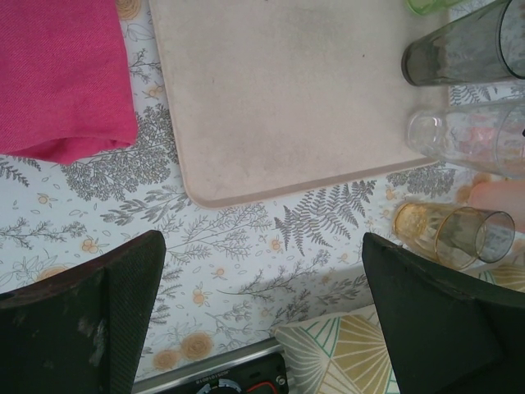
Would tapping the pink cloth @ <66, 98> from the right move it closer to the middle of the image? No.
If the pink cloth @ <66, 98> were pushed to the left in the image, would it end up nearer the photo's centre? No.
